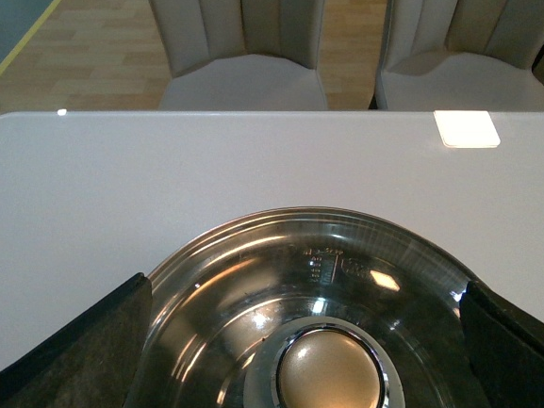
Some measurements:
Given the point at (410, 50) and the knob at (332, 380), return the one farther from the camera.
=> point at (410, 50)
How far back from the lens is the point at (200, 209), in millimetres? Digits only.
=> 459
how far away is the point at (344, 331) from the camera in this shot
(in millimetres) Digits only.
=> 153
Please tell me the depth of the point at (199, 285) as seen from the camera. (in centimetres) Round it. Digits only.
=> 25
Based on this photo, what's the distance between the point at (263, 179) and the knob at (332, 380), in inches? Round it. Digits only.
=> 14
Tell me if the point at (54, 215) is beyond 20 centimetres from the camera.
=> Yes
